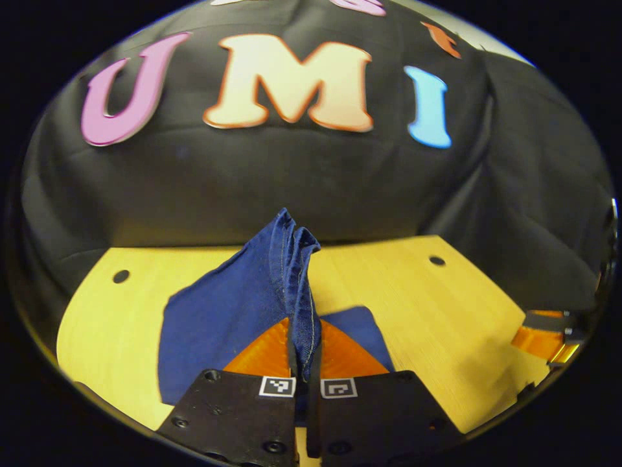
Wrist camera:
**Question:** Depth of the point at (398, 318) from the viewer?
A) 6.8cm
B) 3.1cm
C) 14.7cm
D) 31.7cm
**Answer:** D

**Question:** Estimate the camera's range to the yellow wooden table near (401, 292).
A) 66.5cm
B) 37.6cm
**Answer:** B

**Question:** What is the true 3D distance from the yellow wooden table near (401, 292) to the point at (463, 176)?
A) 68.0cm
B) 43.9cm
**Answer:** B

